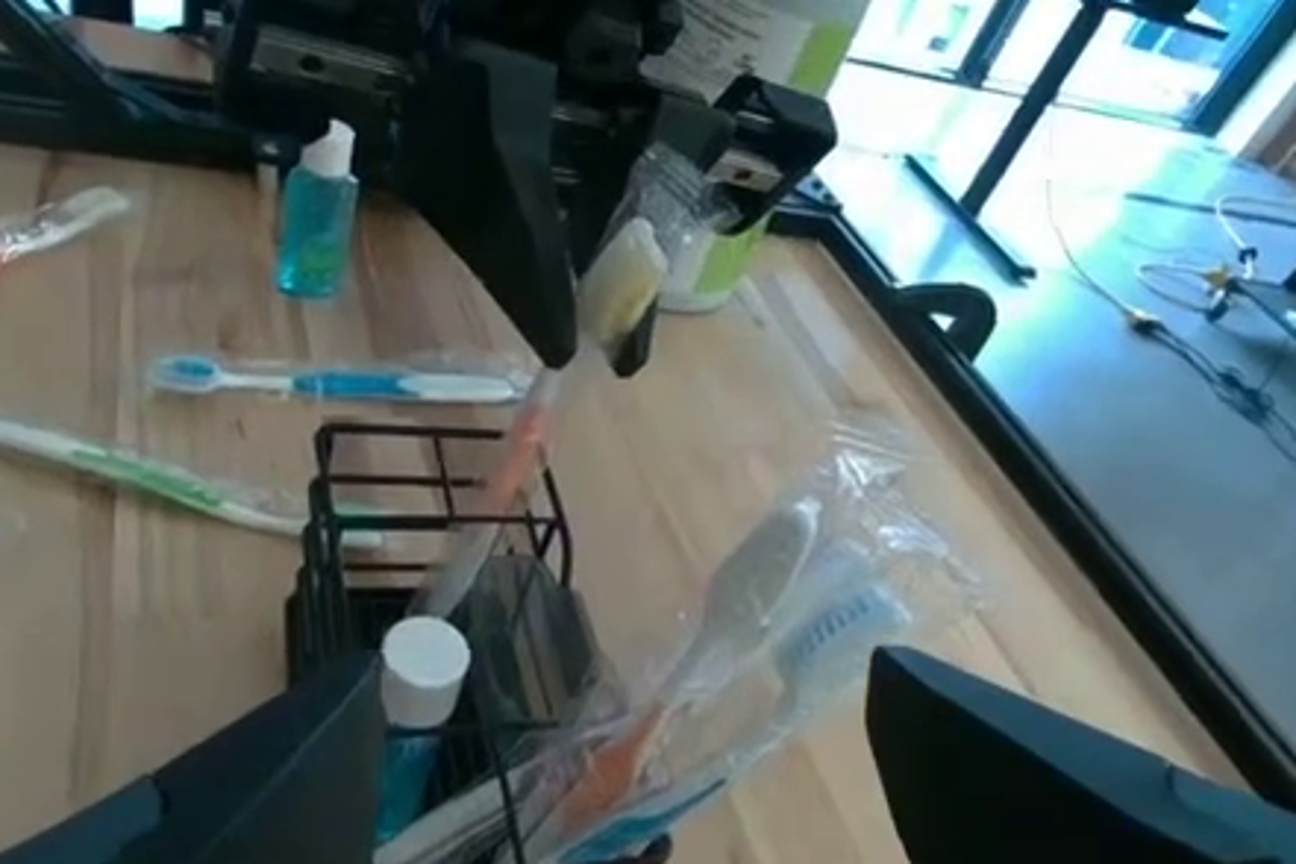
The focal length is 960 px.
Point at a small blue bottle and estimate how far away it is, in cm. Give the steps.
Position in the image: (315, 230)
Opposite edges: (283, 205), (353, 214)
Apparent size = √((353 - 283)² + (214 - 205)²) = 71 px
Real size ≈ 3.5 cm
Depth = focal length · real size / apparent size = 960 · 3.5 / 71 = 47.3 cm
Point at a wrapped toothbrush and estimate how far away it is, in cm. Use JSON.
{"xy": [618, 286], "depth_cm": 24.5}
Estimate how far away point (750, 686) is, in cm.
20.2
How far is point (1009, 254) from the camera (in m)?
3.01
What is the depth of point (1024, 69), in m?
3.64
